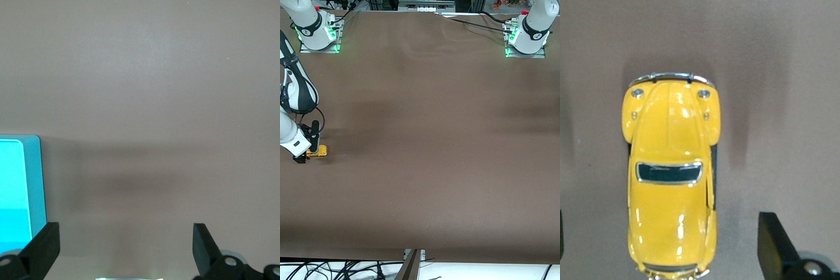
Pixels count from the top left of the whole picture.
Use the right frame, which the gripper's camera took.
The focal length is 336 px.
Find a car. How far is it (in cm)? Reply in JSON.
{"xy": [671, 181], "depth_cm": 14.3}
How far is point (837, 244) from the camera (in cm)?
18.8
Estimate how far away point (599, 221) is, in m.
0.19
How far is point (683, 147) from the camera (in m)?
0.14
